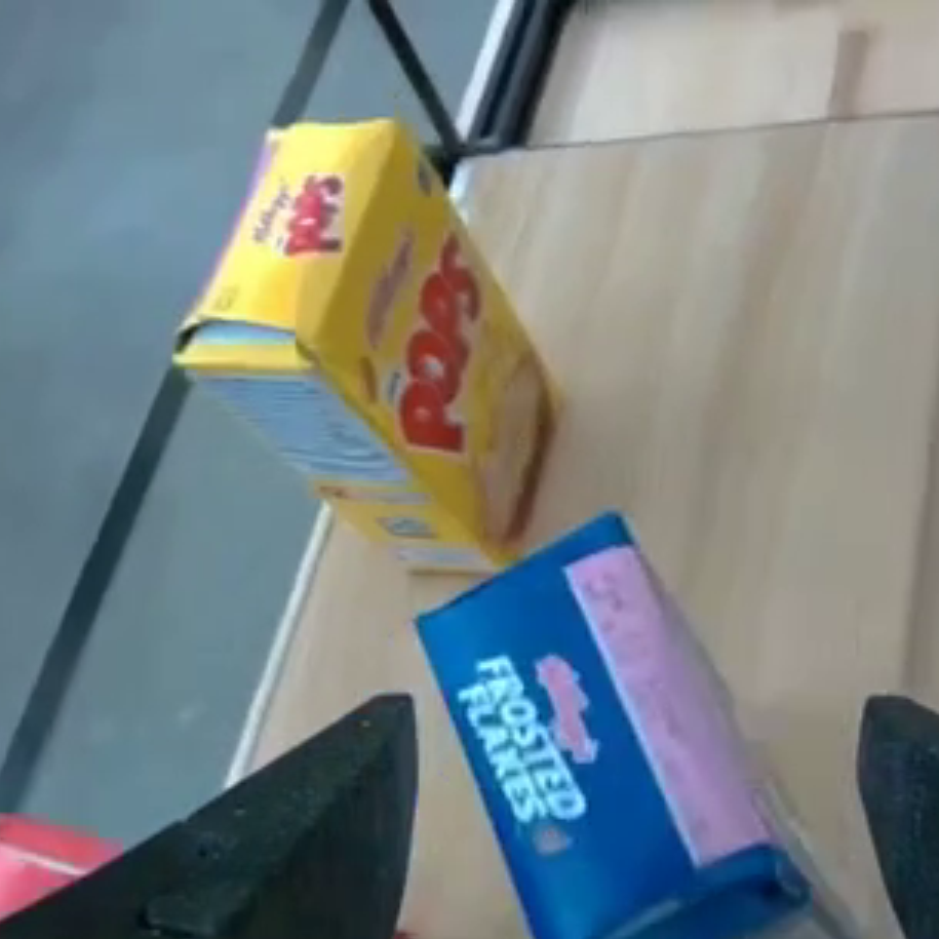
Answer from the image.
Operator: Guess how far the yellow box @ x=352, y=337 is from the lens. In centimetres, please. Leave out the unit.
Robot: 23
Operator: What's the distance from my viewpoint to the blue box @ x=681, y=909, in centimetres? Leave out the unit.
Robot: 14
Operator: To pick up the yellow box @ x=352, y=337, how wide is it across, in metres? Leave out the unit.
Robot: 0.08
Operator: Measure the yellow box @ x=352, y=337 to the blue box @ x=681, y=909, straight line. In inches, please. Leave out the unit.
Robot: 6
